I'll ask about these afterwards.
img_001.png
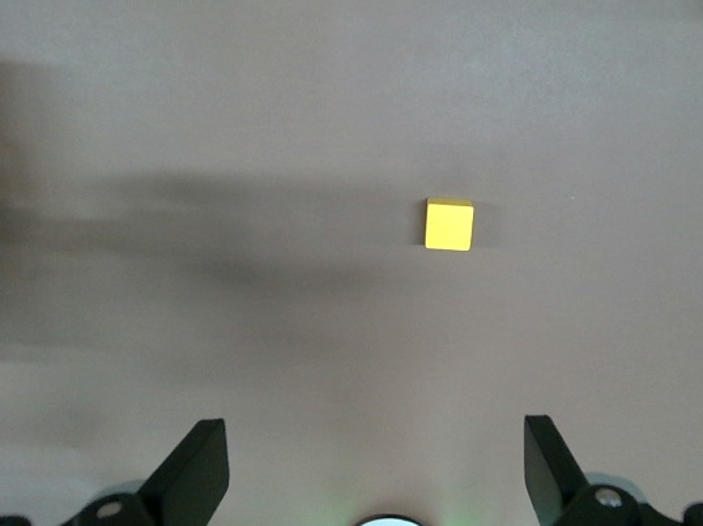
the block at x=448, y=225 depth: 54.6 centimeters
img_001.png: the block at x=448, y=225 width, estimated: 5.3 centimeters
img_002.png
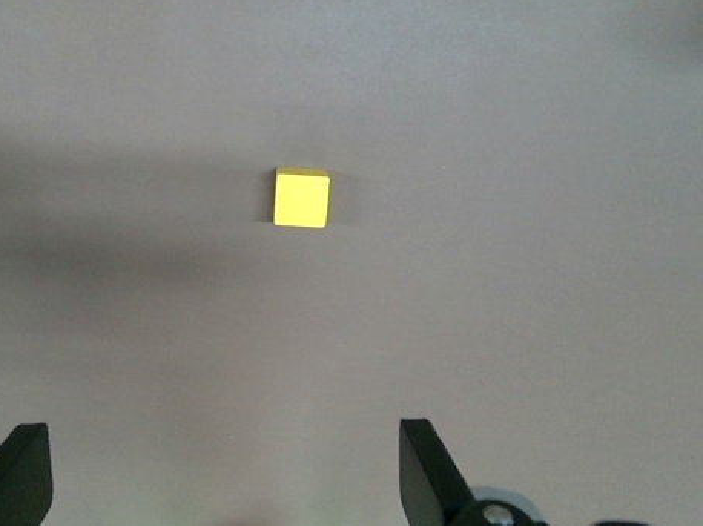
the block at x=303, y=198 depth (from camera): 55.5 centimeters
